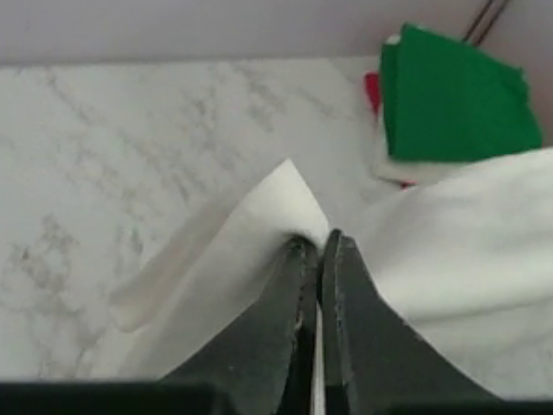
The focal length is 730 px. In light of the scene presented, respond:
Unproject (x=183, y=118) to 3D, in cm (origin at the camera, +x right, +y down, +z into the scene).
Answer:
(-11.6, -11.3, 92.4)

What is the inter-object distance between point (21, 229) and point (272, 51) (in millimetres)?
459

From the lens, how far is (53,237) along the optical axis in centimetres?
76.4

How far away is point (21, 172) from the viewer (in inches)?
31.46

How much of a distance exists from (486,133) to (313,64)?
28.5 centimetres

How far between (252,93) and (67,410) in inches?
38.36

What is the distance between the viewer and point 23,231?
2.480ft

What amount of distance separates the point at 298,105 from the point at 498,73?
0.283m

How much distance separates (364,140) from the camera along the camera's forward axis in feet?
3.321

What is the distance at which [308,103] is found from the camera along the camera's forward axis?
102.1 cm

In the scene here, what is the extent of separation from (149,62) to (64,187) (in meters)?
0.243

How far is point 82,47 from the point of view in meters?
0.908

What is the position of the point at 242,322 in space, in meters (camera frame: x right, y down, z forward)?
(-0.004, 0.015, 0.098)

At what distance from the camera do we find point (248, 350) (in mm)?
87

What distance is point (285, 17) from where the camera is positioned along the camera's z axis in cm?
100.3

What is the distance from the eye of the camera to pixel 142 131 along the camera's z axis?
35.07 inches

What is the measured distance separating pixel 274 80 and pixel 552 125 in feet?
1.410

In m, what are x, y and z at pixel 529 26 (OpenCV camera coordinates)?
(0.395, -0.281, 1.095)
